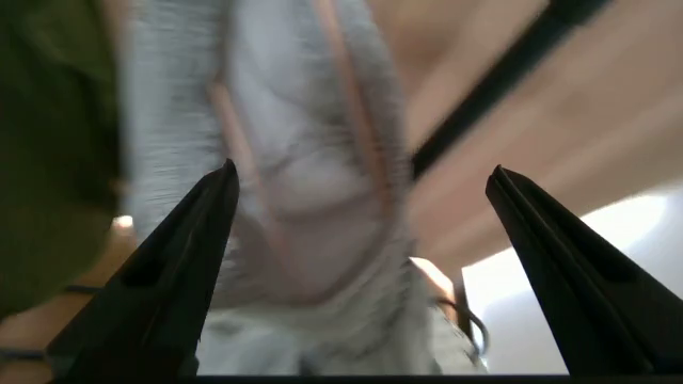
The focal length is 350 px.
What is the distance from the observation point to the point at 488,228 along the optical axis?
1027 millimetres

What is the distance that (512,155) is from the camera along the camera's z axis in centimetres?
78.6

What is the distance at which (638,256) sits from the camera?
79.0 centimetres

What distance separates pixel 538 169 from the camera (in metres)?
0.802
